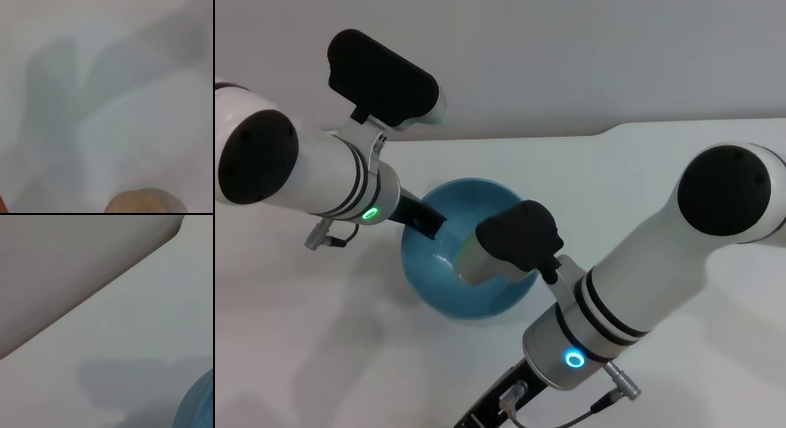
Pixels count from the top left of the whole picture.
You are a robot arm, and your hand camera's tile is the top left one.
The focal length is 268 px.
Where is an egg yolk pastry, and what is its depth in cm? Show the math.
Location: (145, 202)
Edge pixels: (111, 200), (179, 200)
Span in pixels = 179 - 111 = 68 px
Actual span ≈ 5.8 cm
Depth = focal length × actual span / span in pixels = 268 × 5.8 / 68 = 22.9 cm
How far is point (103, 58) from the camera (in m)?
0.304
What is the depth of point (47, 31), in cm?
36.3
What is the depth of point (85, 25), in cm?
33.3
